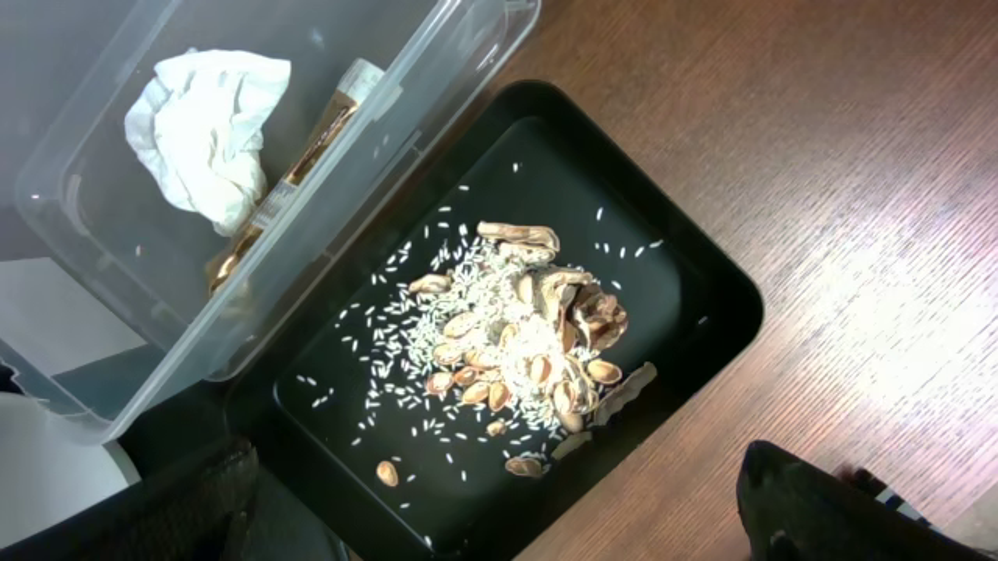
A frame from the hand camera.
Query: How far off is the crumpled white tissue located at (211, 116) from the shallow black rectangular plastic tray located at (688, 296)? Report lengths in mm. Format: JSON
Result: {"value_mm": 290}
Query: What's the actual width across the crumpled white tissue? Report lengths in mm. Format: JSON
Result: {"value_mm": 81}
